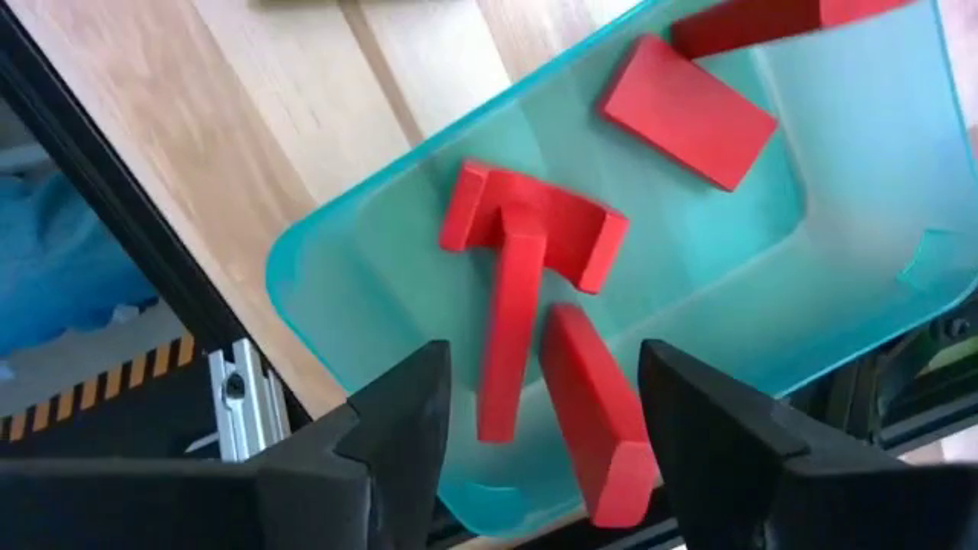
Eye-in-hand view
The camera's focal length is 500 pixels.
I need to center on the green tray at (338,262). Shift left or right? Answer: Left.
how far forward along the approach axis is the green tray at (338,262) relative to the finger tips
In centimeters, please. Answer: About 9.0 cm.
